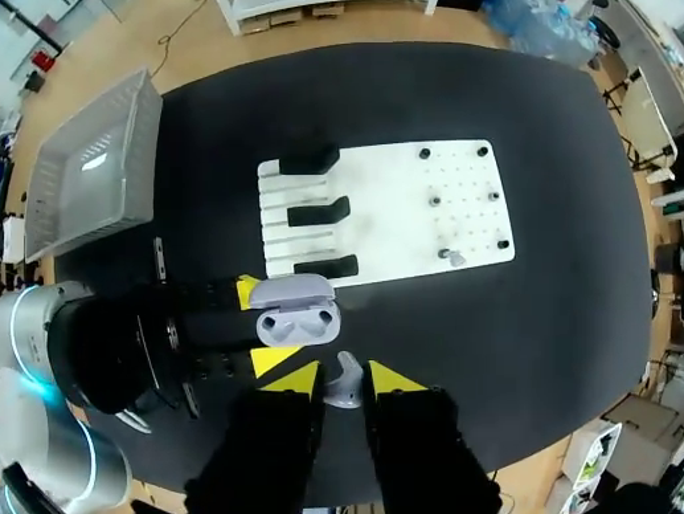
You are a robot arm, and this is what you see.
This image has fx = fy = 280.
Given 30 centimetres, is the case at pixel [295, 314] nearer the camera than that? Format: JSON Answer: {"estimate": true}
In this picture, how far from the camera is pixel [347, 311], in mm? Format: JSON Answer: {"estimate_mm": 307}
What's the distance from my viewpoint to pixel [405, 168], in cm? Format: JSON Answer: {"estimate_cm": 30.7}
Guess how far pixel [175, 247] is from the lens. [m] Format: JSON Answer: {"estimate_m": 0.317}
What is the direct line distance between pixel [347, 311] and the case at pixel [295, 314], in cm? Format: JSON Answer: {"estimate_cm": 15.9}
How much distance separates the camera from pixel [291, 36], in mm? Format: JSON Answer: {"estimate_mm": 1152}
